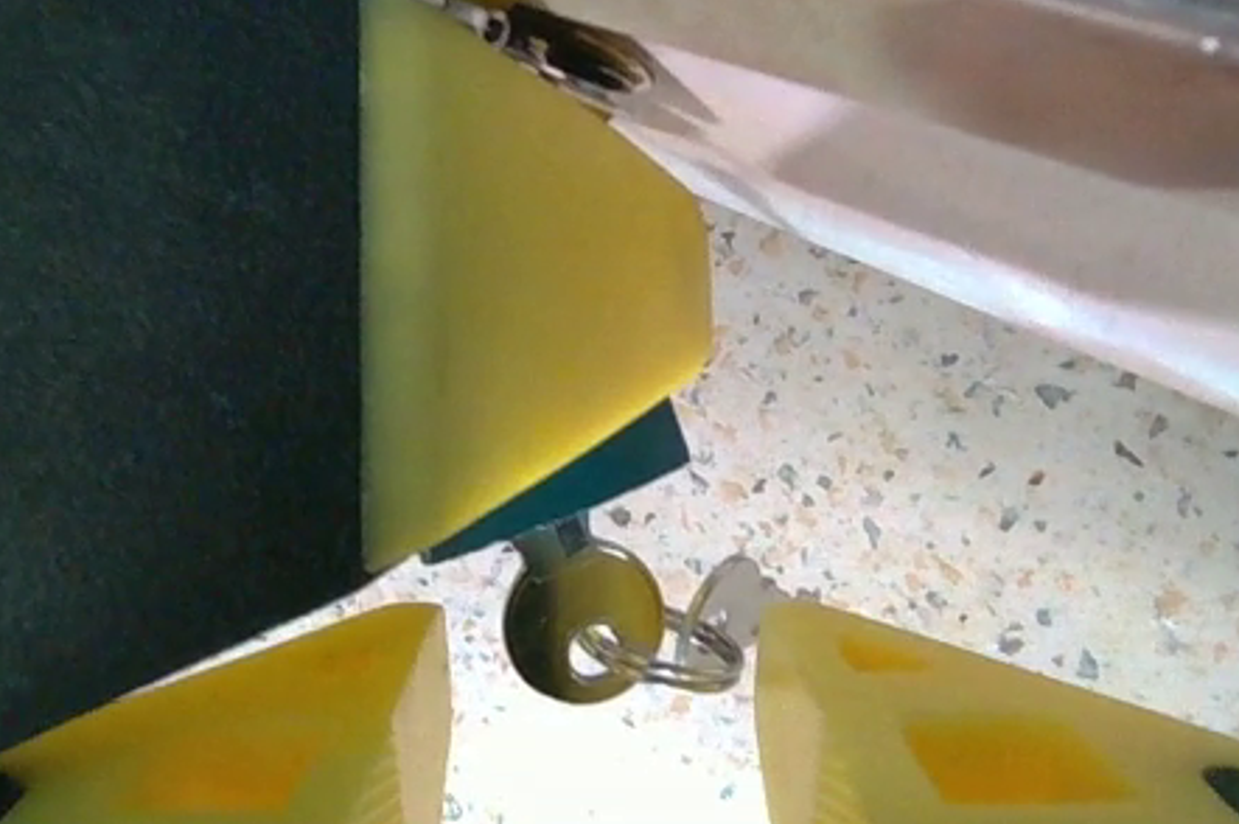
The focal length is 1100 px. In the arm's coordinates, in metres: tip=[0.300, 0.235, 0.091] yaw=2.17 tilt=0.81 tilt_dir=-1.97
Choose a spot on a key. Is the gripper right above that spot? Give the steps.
Key: at (576, 587)
Going straight down, the gripper lands at: (869, 572)
Offset right in the image ≈ -0.007 m
Offset up in the image ≈ 0.005 m
Image right, in the arm's axes = (cos(yaw), sin(yaw)) = (cos(2.17), sin(2.17)) = (-0.564, 0.826)
Image up, in the arm's axes = (-sin(yaw), cos(yaw)) = (-0.826, -0.564)
Move = offset right × image right + offset up × image up = -0.007 × (-0.564, 0.826) + 0.005 × (-0.826, -0.564) = (0.000, -0.009) m
New position = tip + move = (0.300, 0.235) + (0.000, -0.009) = (0.300, 0.226) m
Distance to move = √(0.000² + (-0.009)²) = 0.009 m
Lined up (within 0.02 m)? 0.009 < 0.02, so yes
